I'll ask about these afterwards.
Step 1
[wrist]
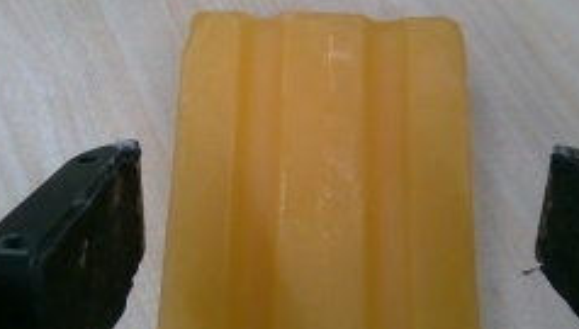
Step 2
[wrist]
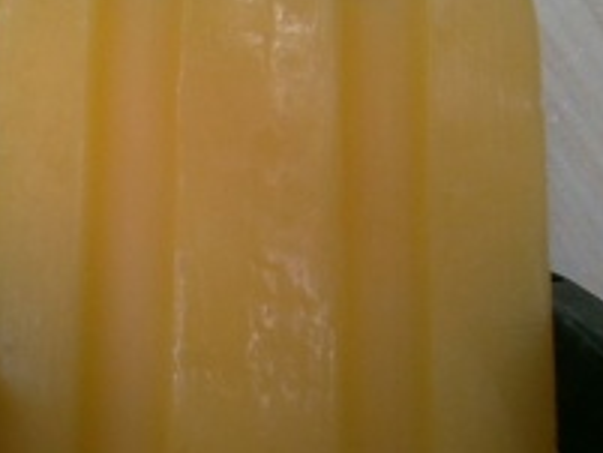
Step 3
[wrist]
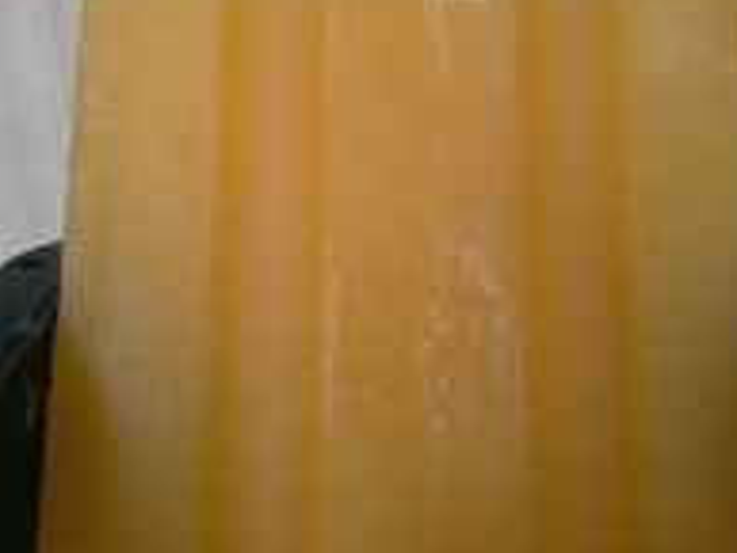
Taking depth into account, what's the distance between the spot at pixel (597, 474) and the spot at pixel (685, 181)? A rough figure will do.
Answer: 1 inch.
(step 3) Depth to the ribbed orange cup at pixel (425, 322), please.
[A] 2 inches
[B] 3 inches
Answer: B
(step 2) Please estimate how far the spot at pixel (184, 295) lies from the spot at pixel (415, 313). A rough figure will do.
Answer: 1 inch.
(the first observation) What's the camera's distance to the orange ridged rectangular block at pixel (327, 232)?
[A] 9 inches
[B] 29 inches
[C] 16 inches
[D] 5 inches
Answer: D
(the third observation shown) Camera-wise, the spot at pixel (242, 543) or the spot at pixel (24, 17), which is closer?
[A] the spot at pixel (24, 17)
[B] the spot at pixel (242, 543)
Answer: B
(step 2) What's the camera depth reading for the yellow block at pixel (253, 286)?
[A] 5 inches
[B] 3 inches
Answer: B
